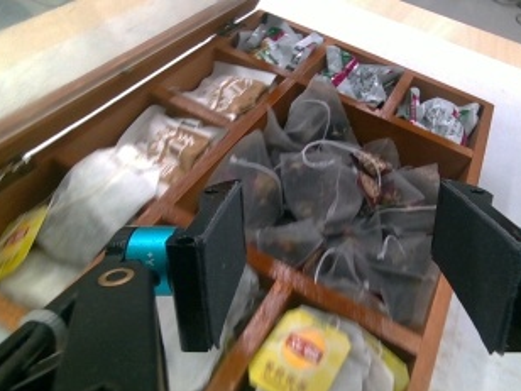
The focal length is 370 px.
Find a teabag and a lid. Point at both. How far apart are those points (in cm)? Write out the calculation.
Teabag: pixel (109, 183), depth ≈ 16.1 cm
Lid: pixel (43, 55), depth ≈ 29.8 cm
Gap across the image ≈ 17.1 cm
Depth gap = 29.8 − 16.1 = 13.7 cm
Distance = √(gap across the image² + depth gap²) = √(17.1² + 13.7²) = 21.9 cm
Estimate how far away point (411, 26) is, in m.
0.456
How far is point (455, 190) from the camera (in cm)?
10.0
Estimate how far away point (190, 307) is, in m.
0.077
